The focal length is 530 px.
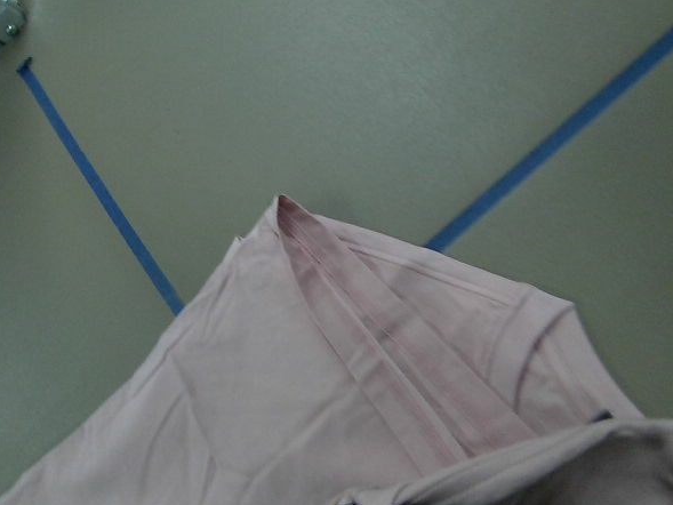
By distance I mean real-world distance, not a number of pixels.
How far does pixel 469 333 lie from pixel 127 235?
0.740ft

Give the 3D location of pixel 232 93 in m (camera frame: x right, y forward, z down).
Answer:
(-0.068, 0.343, -0.104)

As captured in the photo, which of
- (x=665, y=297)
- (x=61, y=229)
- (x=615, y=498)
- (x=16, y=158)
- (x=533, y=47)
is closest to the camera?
(x=615, y=498)

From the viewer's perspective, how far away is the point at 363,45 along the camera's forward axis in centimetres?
32.1

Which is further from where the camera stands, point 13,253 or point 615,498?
point 13,253

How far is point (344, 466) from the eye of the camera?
27.4 centimetres

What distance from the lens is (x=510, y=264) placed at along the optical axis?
27.2cm

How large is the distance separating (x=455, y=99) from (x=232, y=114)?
14.0cm

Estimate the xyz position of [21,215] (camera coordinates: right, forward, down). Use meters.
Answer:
(-0.229, 0.379, -0.027)

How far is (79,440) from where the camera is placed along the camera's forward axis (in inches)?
12.95

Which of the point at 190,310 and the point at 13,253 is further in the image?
the point at 13,253

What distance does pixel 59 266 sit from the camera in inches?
14.16

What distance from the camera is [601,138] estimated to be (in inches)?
10.66

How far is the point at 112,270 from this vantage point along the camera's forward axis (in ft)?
1.14

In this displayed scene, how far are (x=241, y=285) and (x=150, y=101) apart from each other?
151 mm

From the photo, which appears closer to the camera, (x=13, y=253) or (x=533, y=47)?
(x=533, y=47)

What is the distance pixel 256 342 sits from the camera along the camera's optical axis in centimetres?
30.5

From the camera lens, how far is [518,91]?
0.29 m

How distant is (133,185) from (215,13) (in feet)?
0.43

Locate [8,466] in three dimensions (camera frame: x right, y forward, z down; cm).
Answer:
(-21.5, 34.2, 14.1)

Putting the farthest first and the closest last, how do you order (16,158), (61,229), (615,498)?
(16,158) > (61,229) > (615,498)

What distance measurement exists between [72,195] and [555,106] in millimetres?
315

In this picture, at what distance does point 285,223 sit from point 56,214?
0.578 feet
